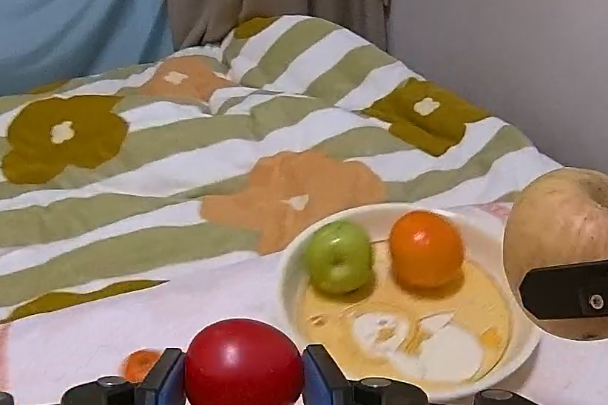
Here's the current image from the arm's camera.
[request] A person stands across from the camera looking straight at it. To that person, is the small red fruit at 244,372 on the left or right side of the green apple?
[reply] right
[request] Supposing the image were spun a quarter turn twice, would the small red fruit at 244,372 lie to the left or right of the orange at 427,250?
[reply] right
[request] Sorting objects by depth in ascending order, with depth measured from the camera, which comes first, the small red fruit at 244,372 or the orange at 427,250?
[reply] the small red fruit
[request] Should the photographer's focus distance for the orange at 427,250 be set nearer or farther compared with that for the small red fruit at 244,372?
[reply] farther
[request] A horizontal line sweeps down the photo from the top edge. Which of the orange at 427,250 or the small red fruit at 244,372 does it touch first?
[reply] the orange
